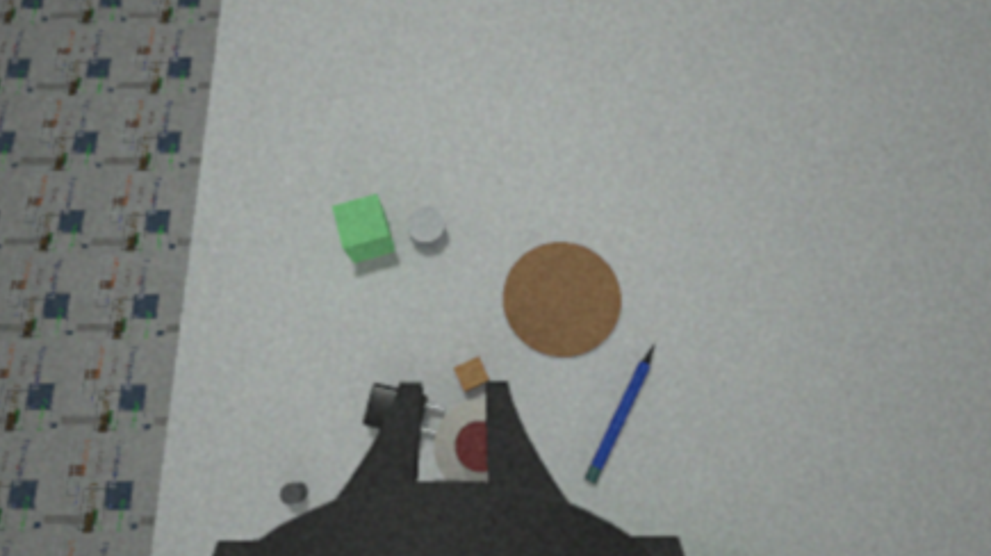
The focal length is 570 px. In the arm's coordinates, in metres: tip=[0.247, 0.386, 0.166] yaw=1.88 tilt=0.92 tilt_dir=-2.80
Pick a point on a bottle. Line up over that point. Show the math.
Bottle: pixel (465, 443)
Spot straight below the gripper: (474, 423)
Offset right in the picture ≈ -0.005 m
Offset up in the picture ≈ -0.011 m
Picture right, in the arm's axes = (cos(yaw), sin(yaw)) = (cos(1.88), sin(1.88)) = (-0.304, 0.953)
Picture up, in the arm's axes = (-sin(yaw), cos(yaw)) = (-0.953, -0.304)
Move = offset right · picture right + offset up · picture up = -0.005 · (-0.304, 0.953) + (-0.011) · (-0.953, -0.304) = (0.012, -0.001) m
New position = tip + move = (0.247, 0.386) + (0.012, -0.001) = (0.259, 0.385) m
Length of the move = √(0.012² + (-0.001)²) = 0.012 m
Lined up to begin with (within 0.02 m)? 0.012 < 0.02, so yes
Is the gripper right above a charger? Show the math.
Charger: pixel (381, 406)
Spot straight below the gripper: (474, 423)
Offset right in the picture ≈ -0.075 m
Offset up in the picture ≈ 0.019 m
Picture right, in the arm's axes = (cos(yaw), sin(yaw)) = (cos(1.88), sin(1.88)) = (-0.304, 0.953)
Picture up, in the arm's axes = (-sin(yaw), cos(yaw)) = (-0.953, -0.304)
Move = offset right · picture right + offset up · picture up = -0.075 · (-0.304, 0.953) + 0.019 · (-0.953, -0.304) = (0.005, -0.077) m
New position = tip + move = (0.247, 0.386) + (0.005, -0.077) = (0.252, 0.309) m
Length of the move = √(0.005² + (-0.077)²) = 0.077 m
Lined up (within 0.02 m)? 0.077 ≥ 0.02, so no
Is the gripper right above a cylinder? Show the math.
Cylinder: pixel (427, 229)
Spot straight below the gripper: (474, 423)
Offset right in the picture ≈ -0.042 m
Offset up in the picture ≈ 0.169 m
Picture right, in the arm's axes = (cos(yaw), sin(yaw)) = (cos(1.88), sin(1.88)) = (-0.304, 0.953)
Picture up, in the arm's axes = (-sin(yaw), cos(yaw)) = (-0.953, -0.304)
Move = offset right · picture right + offset up · picture up = -0.042 · (-0.304, 0.953) + 0.169 · (-0.953, -0.304) = (-0.148, -0.091) m
New position = tip + move = (0.247, 0.386) + (-0.148, -0.091) = (0.099, 0.295) m
Length of the move = √((-0.148)² + (-0.091)²) = 0.174 m
Lined up (within 0.02 m)? 0.174 ≥ 0.02, so no
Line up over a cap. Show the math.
Cap: pixel (292, 493)
Spot straight below the gripper: (474, 423)
Offset right in the picture ≈ -0.143 m
Offset up in the picture ≈ -0.047 m
Picture right, in the arm's axes = (cos(yaw), sin(yaw)) = (cos(1.88), sin(1.88)) = (-0.304, 0.953)
Picture up, in the arm's axes = (-sin(yaw), cos(yaw)) = (-0.953, -0.304)
Move = offset right · picture right + offset up · picture up = -0.143 · (-0.304, 0.953) + (-0.047) · (-0.953, -0.304) = (0.088, -0.122) m
New position = tip + move = (0.247, 0.386) + (0.088, -0.122) = (0.335, 0.264) m
Length of the move = √(0.088² + (-0.122)²) = 0.150 m
Lined up to begin with (within 0.02 m)? 0.150 ≥ 0.02, so no
